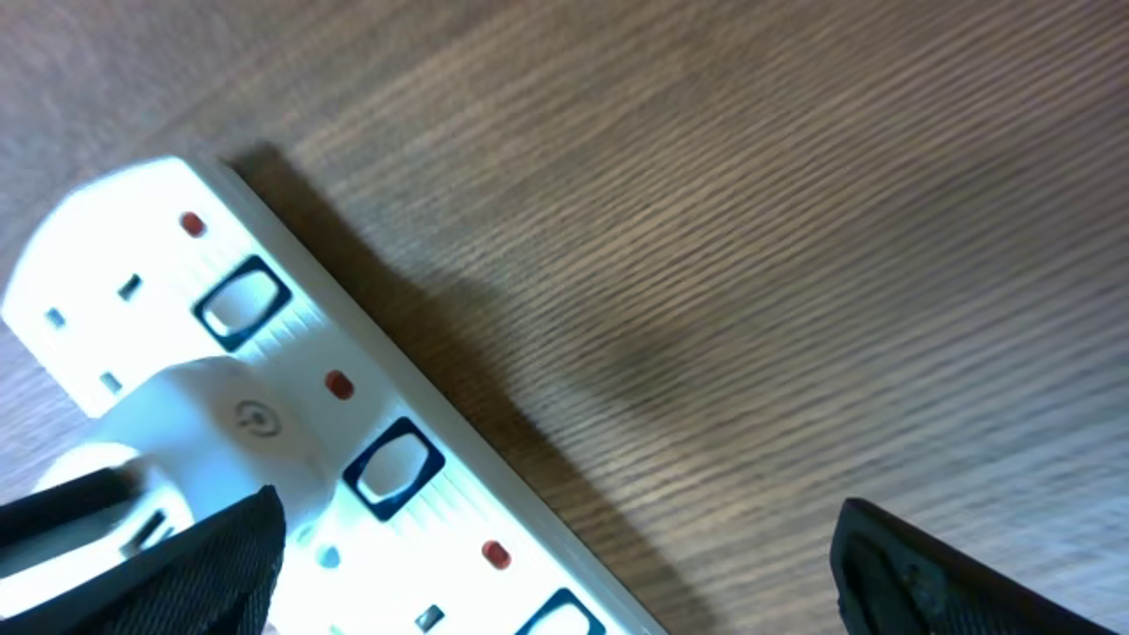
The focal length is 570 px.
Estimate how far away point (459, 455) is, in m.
0.13
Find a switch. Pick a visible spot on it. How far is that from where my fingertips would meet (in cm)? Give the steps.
Where the fingertips would meet: pixel (558, 525), depth ≈ 9.5 cm
Switch: pixel (394, 468), depth ≈ 13.4 cm
Forward = object depth - fingertip depth = 13.4 - 9.5 = 3.9 cm
Right of the fingertips ≈ -3.8 cm
Down from the fingertips ≈ 0.1 cm
Straight-line distance = √(forward² + right² + down²) = √(3.9² + (-3.8)² + 0.1²) = 5.4 cm
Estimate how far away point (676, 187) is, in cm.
13.5
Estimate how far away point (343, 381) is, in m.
0.14
